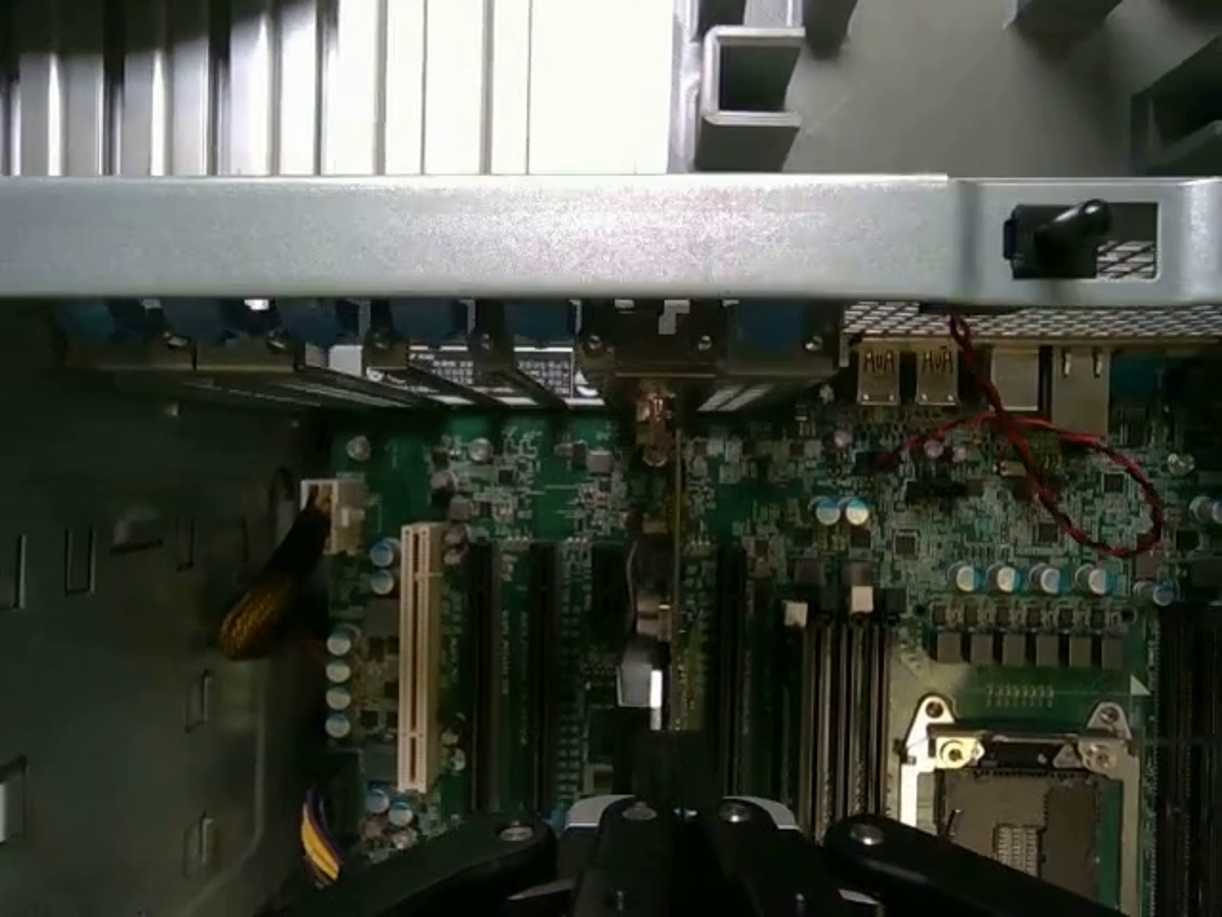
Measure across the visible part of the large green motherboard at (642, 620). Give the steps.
Actual size ≈ 27.5 cm
Edge pixels: (331, 601), (1158, 653)
Size in the image = sqrt((1158 - 331)^2 + (653 - 601)^2) = 829 px
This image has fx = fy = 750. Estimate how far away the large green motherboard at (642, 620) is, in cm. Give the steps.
Depth = focal length * actual size / size in the image = 750 * 27.5 / 829 = 24.9 cm
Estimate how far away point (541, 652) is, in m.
0.25
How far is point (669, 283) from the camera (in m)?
0.10
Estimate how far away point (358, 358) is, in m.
0.15
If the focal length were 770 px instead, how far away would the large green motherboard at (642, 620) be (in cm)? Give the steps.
Depth = focal length * actual size / size in the image = 770 * 27.5 / 829 = 25.5 cm
